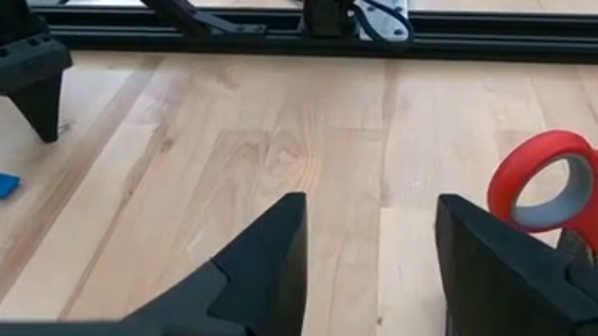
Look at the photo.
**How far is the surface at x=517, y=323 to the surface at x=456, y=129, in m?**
Approximately 0.388 meters.

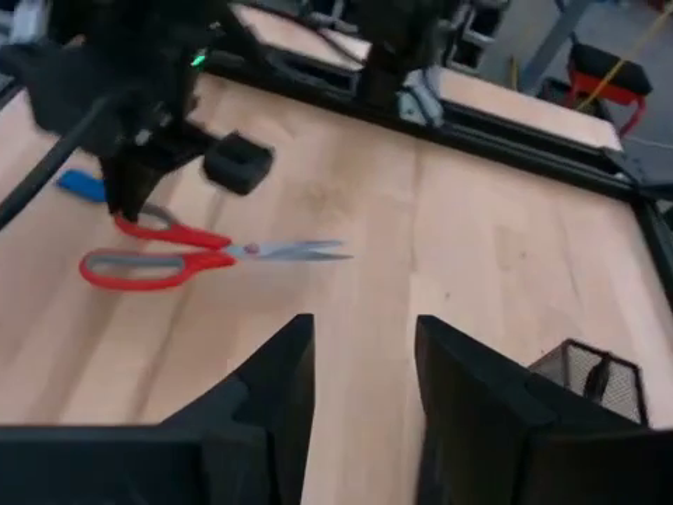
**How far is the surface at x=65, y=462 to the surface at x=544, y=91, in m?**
Approximately 2.677 meters.

